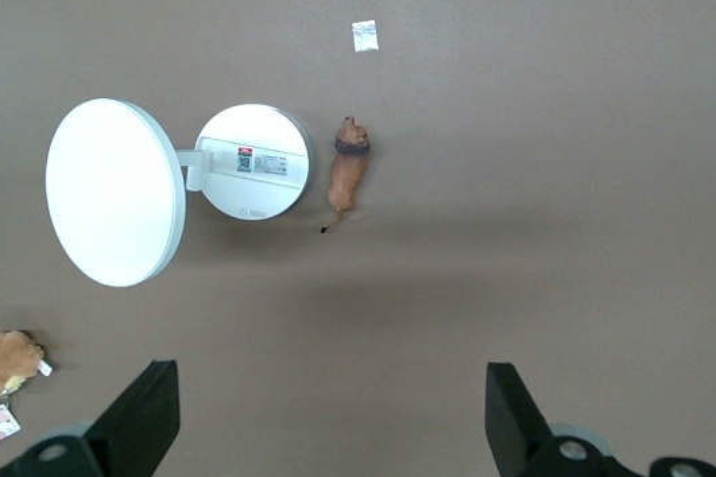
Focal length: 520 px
Q: If you want to line up with the white round-based stand at [115, 187], is it a left or a right move?
A: Left
Q: fingertips to the white round-based stand at [115, 187], forward component along the tool axis only? Round it. Spell it out.
A: Sixteen centimetres
